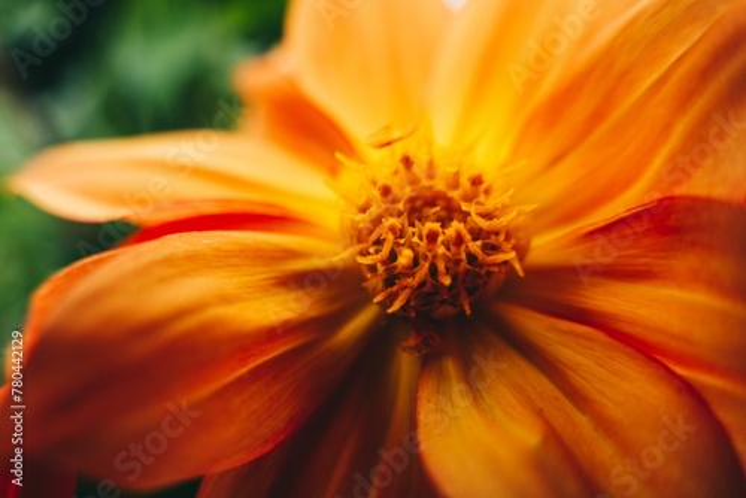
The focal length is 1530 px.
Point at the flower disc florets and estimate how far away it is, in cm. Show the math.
Pixel: (433, 233)
Endpoints: (358, 188), (521, 275)
Span in pixels = √((521 - 358)² + (275 - 188)²) = 185 px
Real span ≈ 1.7 cm
Distance from the camera = focal length · real span / span in pixels = 1530 · 1.7 / 185 = 14.1 cm
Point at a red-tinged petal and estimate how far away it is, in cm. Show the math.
Pixel: (170, 178)
Endpoints: (12, 178), (323, 178)
Span in pixels = 323 - 12 = 311 px
Real span ≈ 3.2 cm
Distance from the camera = focal length · real span / span in pixels = 1530 · 3.2 / 311 = 15.7 cm
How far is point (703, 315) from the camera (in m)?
0.131
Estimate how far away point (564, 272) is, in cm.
14.4
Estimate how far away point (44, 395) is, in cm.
12.0
